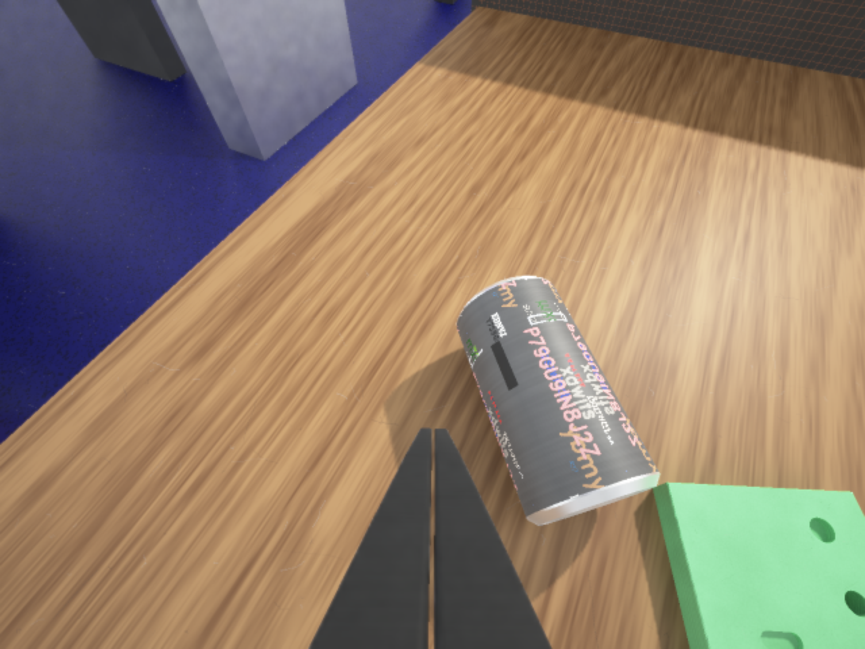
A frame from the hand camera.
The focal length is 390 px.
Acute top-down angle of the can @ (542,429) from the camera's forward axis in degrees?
About 14°

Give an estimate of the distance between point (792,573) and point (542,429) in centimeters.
About 13.9 cm

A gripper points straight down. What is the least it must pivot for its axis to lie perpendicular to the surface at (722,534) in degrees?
About 0°

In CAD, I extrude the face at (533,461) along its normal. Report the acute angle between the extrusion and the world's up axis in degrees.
About 53°

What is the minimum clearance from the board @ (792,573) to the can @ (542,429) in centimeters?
About 1.8 cm

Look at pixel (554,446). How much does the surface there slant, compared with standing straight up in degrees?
About 59°

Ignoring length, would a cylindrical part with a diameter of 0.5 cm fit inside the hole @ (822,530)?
Yes

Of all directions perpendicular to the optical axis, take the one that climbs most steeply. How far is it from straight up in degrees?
About 58°

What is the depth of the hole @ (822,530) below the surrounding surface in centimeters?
About 0.5 cm

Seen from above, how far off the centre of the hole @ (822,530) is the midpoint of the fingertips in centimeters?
About 19.4 cm

